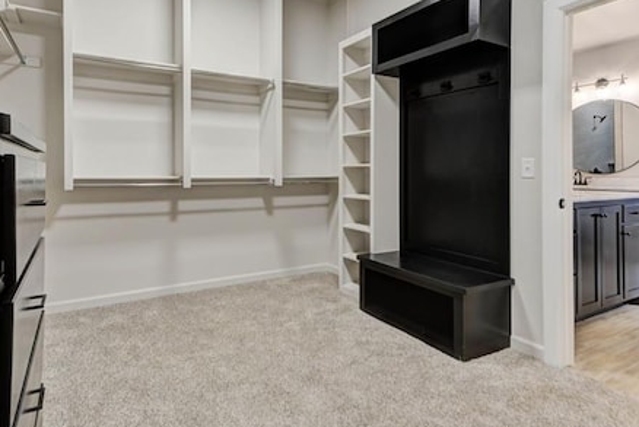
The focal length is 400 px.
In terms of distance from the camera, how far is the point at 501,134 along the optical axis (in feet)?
8.68

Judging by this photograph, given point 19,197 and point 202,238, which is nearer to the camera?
point 19,197

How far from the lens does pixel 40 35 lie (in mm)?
2703

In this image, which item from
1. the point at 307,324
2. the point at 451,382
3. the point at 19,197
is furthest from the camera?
the point at 307,324

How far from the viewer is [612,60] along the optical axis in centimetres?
515

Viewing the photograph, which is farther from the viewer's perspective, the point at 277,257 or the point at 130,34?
the point at 277,257

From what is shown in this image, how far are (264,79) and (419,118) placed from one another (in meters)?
1.40

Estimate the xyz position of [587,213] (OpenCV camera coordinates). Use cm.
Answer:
(188, -2, 306)

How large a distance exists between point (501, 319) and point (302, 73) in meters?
2.86

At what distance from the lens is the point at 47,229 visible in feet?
9.43

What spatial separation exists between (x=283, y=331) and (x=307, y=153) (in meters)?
2.01

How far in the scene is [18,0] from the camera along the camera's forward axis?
2.61 meters

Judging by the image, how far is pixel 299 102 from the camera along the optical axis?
4.06 m

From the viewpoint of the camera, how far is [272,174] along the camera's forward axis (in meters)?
3.66

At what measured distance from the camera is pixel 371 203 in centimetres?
335

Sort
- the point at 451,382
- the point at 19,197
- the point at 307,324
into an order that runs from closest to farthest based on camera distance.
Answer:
the point at 19,197, the point at 451,382, the point at 307,324

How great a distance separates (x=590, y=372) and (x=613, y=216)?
4.65 feet

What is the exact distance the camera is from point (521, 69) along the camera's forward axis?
2506 millimetres

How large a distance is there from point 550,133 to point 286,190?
239 centimetres

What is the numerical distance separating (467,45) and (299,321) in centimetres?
221

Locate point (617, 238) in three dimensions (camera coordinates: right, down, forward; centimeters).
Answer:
(228, 17, 337)

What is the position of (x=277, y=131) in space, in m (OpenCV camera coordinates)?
(-0.39, -0.75, 3.54)

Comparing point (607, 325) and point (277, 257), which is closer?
point (607, 325)
